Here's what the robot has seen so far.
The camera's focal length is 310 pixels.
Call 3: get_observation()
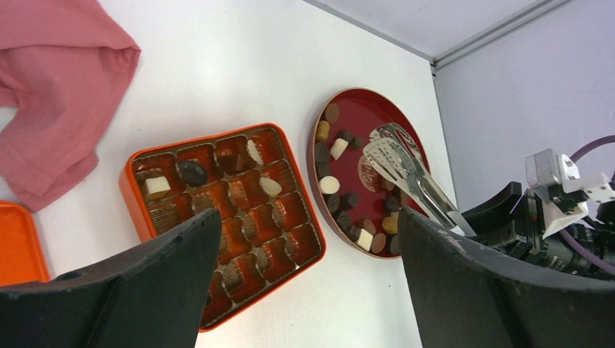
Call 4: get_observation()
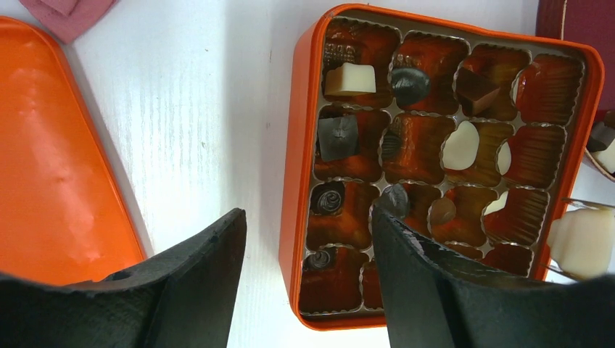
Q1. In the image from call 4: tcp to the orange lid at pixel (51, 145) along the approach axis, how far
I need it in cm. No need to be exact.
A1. About 5 centimetres

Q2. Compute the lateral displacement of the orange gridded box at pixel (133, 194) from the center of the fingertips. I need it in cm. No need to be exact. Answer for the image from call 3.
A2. 16 centimetres left

